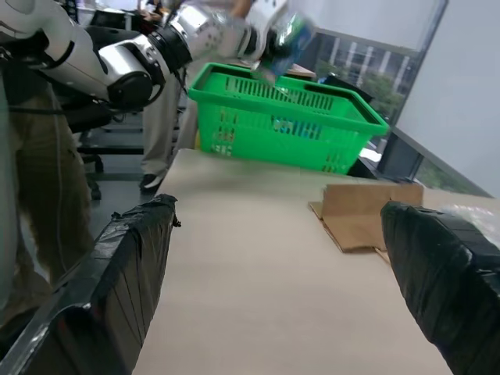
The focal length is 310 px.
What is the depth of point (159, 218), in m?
0.087
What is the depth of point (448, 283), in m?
0.067
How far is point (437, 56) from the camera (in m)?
0.981
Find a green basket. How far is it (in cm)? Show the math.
Location: (302, 124)
Edges: (199, 104), (371, 137)
Apparent size = √((371 − 199)² + (137 − 104)²) = 175 px
Physical size ≈ 31.7 cm
Depth = focal length × physical size ÷ apparent size = 310 × 31.7 ÷ 175 = 56.2 cm
